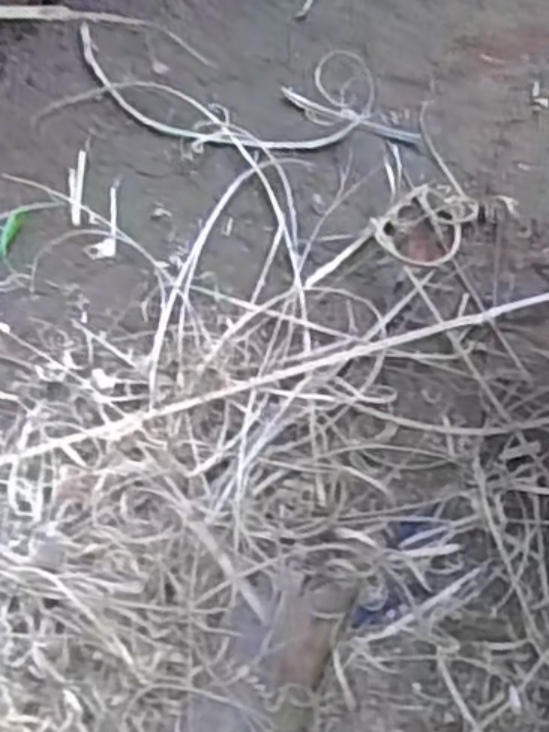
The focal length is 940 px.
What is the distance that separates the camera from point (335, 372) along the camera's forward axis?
56.7 cm

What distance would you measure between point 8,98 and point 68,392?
208mm

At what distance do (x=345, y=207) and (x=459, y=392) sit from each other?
0.462 feet

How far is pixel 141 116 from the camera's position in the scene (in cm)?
62.6

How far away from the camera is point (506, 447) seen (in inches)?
21.93

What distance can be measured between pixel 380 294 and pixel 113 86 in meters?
0.23

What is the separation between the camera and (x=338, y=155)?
62.5 cm

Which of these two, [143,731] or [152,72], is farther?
[152,72]

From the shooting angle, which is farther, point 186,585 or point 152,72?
point 152,72

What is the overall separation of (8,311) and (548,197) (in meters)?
0.35

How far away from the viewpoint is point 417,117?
0.61m

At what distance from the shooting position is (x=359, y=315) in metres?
0.58

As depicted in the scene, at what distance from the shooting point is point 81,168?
0.62m

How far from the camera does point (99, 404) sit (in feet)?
1.92

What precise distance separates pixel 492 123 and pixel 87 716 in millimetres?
436

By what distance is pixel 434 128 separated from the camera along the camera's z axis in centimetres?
61.1

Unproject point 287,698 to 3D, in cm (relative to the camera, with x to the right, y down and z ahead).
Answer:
(0.8, 17.6, 51.4)

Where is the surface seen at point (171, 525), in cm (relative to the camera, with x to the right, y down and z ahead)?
(-5.6, 8.9, 54.5)

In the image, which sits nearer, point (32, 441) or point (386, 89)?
point (32, 441)

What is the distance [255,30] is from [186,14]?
49 millimetres

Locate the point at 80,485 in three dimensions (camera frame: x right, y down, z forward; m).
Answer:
(-0.108, 0.066, 0.551)
